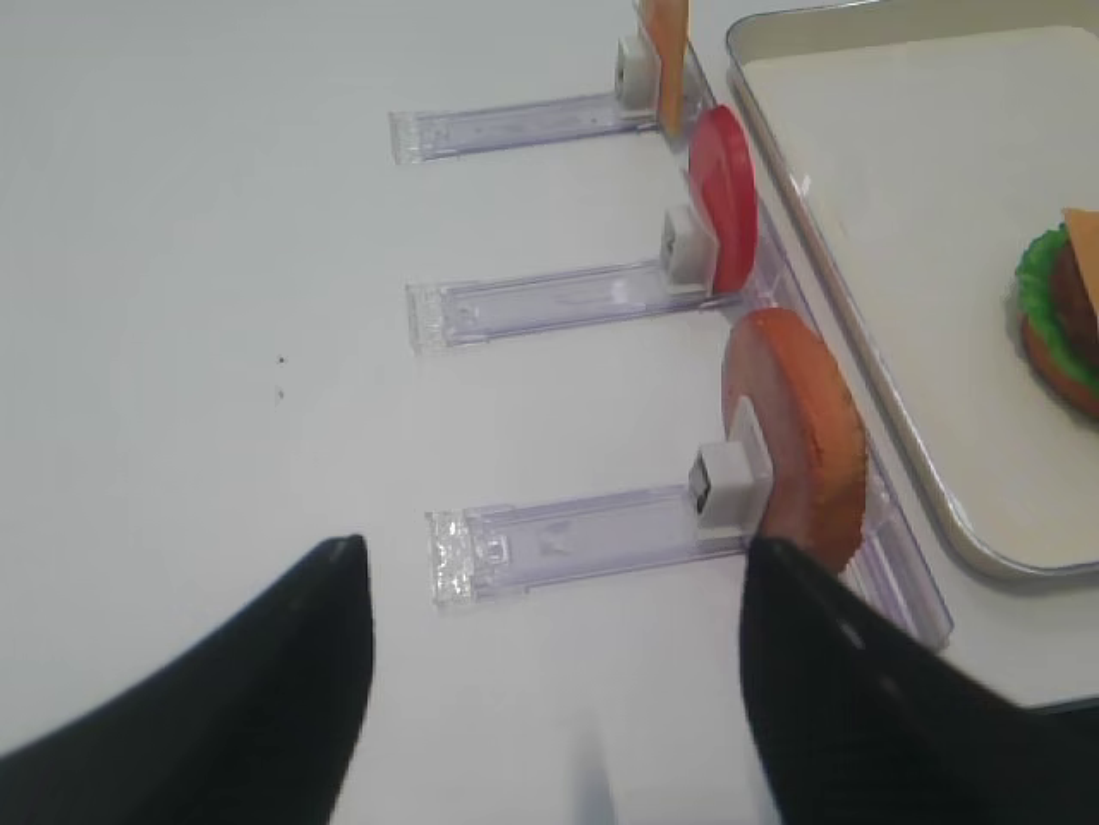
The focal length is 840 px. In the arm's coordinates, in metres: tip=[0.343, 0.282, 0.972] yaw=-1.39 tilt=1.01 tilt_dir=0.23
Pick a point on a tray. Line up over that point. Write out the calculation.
Tray: pixel (924, 129)
Going straight down, the gripper lands at: (595, 815)
Error right in the picture ~ 0.198 m
Error up in the picture ~ 0.344 m
Picture right, in the arm's axes = (cos(yaw), sin(yaw)) = (cos(-1.39), sin(-1.39)) = (0.180, -0.984)
Picture up, in the arm's axes = (-sin(yaw), cos(yaw)) = (0.984, 0.180)
Move = error right * picture right + error up * picture up = 0.198 * (0.180, -0.984) + 0.344 * (0.984, 0.180) = (0.374, -0.133) m
Goal = tip + move = (0.343, 0.282) + (0.374, -0.133) = (0.717, 0.149) m
Length of the move = sqrt(0.374**2 + (-0.133)**2) = 0.397 m
Lined up to begin with (within 0.02 m)? 0.397 >= 0.02, so no
